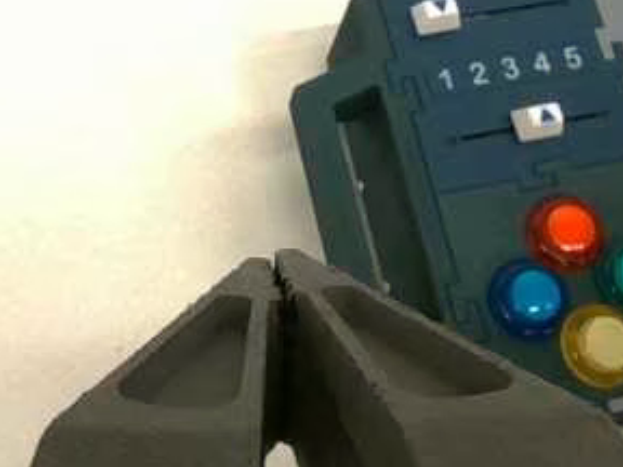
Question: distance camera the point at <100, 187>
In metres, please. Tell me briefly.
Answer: Depth: 0.465 m.

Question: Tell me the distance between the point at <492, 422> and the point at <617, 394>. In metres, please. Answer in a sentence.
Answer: It comes to 0.327 m.

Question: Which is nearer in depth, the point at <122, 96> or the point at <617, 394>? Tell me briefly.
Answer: the point at <617, 394>

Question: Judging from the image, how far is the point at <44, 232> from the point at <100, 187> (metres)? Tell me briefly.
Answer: About 0.036 m apart.

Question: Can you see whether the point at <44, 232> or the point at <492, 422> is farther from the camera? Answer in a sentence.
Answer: That would be the point at <44, 232>.

